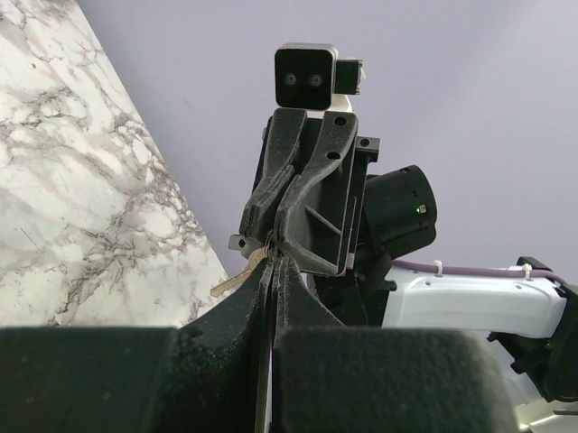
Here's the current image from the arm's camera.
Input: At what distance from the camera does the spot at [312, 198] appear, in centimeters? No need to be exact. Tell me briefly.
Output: The z-distance from the camera to the spot at [312, 198] is 19 cm.
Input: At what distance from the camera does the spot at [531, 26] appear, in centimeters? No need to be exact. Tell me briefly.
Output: The z-distance from the camera to the spot at [531, 26] is 57 cm.
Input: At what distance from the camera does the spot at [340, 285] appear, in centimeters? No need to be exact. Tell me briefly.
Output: The z-distance from the camera to the spot at [340, 285] is 30 cm.
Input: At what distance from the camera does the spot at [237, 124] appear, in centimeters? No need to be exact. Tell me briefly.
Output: The z-distance from the camera to the spot at [237, 124] is 63 cm.
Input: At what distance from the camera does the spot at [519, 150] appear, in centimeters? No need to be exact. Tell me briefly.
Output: The z-distance from the camera to the spot at [519, 150] is 62 cm.
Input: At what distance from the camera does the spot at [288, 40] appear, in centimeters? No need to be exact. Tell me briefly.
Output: The z-distance from the camera to the spot at [288, 40] is 60 cm.
